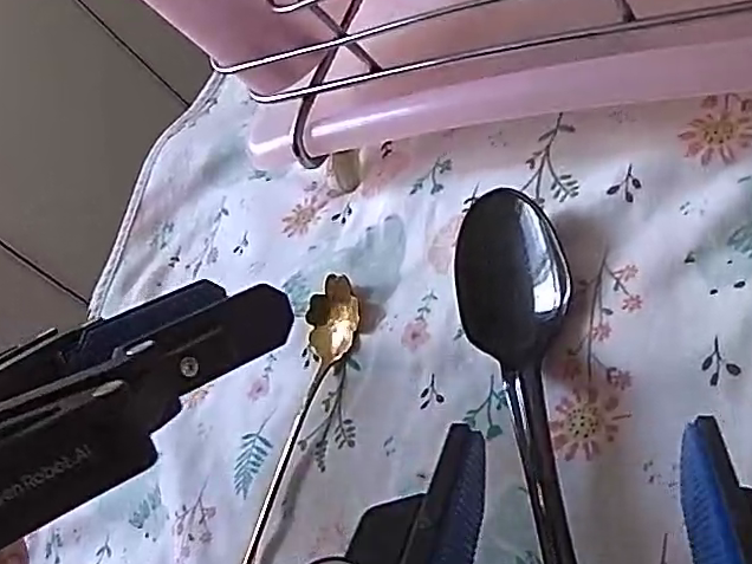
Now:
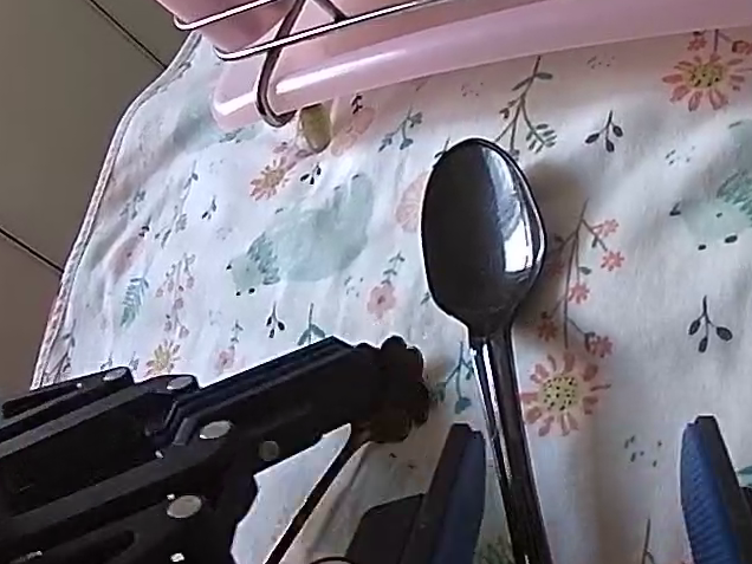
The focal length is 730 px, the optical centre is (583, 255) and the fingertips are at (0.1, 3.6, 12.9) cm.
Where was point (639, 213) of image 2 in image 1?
[656, 259]
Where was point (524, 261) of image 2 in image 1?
[552, 303]
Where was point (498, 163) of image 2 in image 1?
[527, 211]
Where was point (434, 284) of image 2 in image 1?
[466, 322]
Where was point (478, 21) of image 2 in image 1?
[506, 78]
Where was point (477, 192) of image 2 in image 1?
[507, 238]
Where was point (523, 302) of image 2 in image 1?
[550, 339]
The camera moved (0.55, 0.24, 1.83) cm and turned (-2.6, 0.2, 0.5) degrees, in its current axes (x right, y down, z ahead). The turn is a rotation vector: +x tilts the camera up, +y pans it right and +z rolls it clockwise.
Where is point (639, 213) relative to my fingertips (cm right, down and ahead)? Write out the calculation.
In image 1: (656, 259)
Lens distortion: too large to triangulate
Depth ≈ 17.6 cm
Right of the camera = (x - centre x) × depth / focal length = (639 - 583) × 17.6 / 730 = 1.4 cm
Down from the camera = (y - centre y) × depth / focal length = (213 - 255) × 17.6 / 730 = -1.0 cm
From the fingertips = (right, down, depth) - fingertips = (1.4, -1.0, 17.6) - (0.1, 3.6, 12.9) = (1.3, -4.6, 4.7) cm
If I closed now, would that point be between the fingertips? no
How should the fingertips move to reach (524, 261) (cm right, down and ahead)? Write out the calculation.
In image 1: (552, 303)
Lens distortion: small
With the camera's turn undone = (552, 303) rotated by (2.6, -0.2, -0.5) degrees = (550, 270)
Shift in x = 550 - 524 = 26 px
Pixels from centre = 550 - 583 = -33 px
Depth = (focal length × move right - pixels from centre × move ahead) / shift = (730 × 0.55 - (-33) × 1.83) / 26 = (401.5 - (-60.39)) / 26 = 461.89 / 26 = 17.8 cm
Right of the camera = (x - centre x) × depth / focal length = (524 - 583) × 17.8 / 730 = -1.4 cm
Down from the camera = (y - centre y) × depth / focal length = (261 - 255) × 17.8 / 730 = 0.1 cm
From the fingertips = (right, down, depth) - fingertips = (-1.4, 0.1, 17.8) - (0.1, 3.6, 12.9) = (-1.5, -3.5, 4.9) cm
If I closed now, would that point be between the fingertips? no
